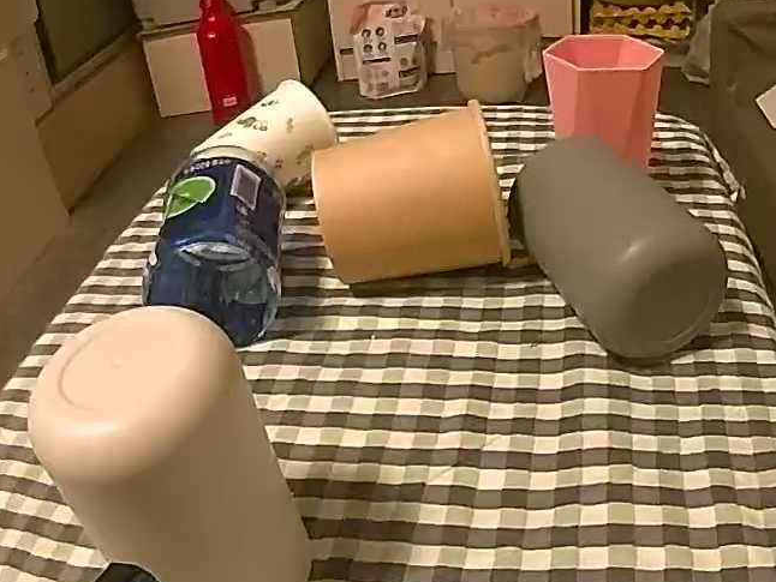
Prompt: Suppose the pink cup at (601, 82) and the tan paper cup at (407, 201) switched positions. On which side of the tan paper cup at (407, 201) would the pink cup at (601, 82) then be, left or right?
Response: left

Prompt: Starting a slow downward pan at the top of the picture, which would a viewer see before the other: the tan paper cup at (407, 201) or the pink cup at (601, 82)?
Response: the pink cup

Prompt: Measuring x from the photo's centre, increasing to the right, is the pink cup at (601, 82)'s horizontal error positive or negative?
Response: positive

